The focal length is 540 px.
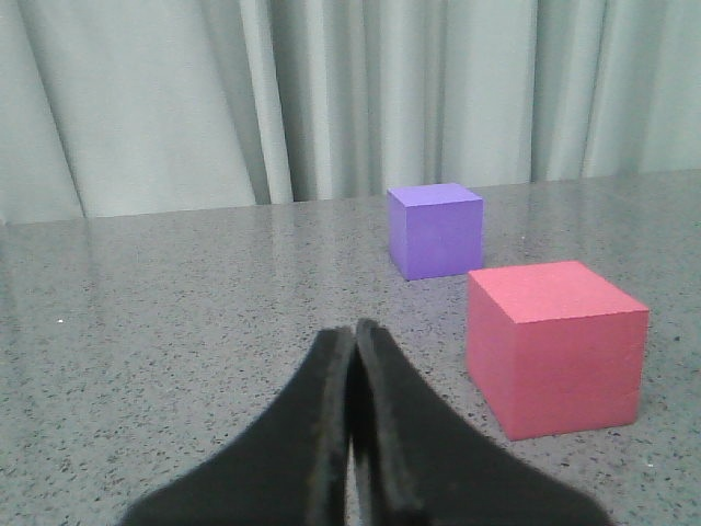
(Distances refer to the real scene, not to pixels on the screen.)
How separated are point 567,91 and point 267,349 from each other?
0.522 m

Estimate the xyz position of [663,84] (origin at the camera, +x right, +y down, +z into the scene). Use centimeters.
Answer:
(39.7, -19.5, 69.0)

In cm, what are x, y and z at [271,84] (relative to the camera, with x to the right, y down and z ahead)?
(-9.1, -17.4, 60.9)

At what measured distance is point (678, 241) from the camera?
0.466 meters

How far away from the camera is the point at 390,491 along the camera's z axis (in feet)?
0.211

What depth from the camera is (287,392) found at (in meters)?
0.088

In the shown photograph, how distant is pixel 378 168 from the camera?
68.2 centimetres

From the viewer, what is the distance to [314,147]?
0.656 metres

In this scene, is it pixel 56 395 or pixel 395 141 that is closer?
pixel 56 395

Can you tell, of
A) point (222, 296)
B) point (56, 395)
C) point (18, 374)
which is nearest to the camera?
point (56, 395)

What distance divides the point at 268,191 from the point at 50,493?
471mm

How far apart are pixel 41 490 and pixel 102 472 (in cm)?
2.4

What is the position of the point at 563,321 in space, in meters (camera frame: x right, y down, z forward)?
(0.088, 0.035, 0.225)

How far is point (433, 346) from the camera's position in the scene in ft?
1.048

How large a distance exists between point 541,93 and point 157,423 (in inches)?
23.39

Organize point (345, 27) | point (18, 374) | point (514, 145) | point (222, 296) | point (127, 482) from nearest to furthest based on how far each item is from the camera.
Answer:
point (127, 482)
point (18, 374)
point (222, 296)
point (345, 27)
point (514, 145)

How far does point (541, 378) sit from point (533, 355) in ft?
0.040

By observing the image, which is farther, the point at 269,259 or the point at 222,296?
the point at 269,259

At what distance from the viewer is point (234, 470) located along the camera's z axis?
0.064 meters

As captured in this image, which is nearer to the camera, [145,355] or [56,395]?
[56,395]

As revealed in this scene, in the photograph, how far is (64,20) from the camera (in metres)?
0.563

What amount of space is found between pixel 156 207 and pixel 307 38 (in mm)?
264

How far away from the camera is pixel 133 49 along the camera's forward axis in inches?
22.79
